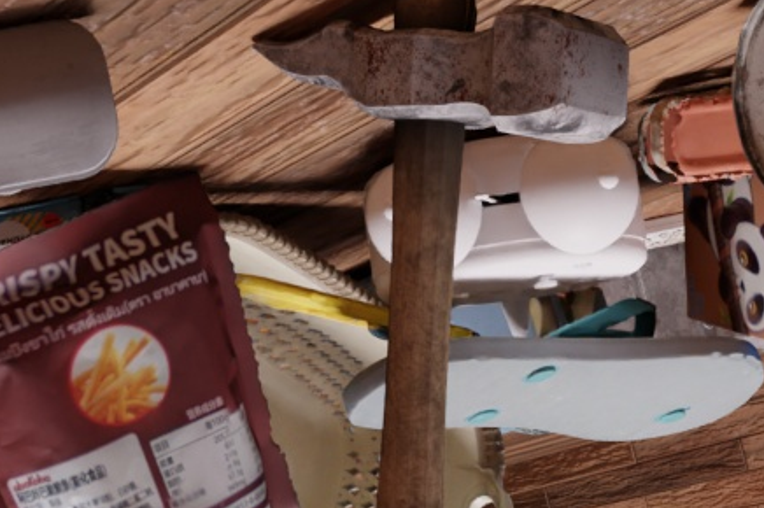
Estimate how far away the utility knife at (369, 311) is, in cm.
73.1
